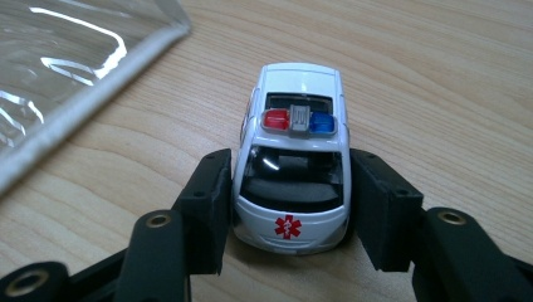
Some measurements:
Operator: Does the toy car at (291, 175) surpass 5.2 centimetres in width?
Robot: Nope
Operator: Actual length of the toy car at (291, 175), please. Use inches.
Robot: Approximately 2.5 inches.
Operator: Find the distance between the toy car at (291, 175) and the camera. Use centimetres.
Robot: 8.1 centimetres.
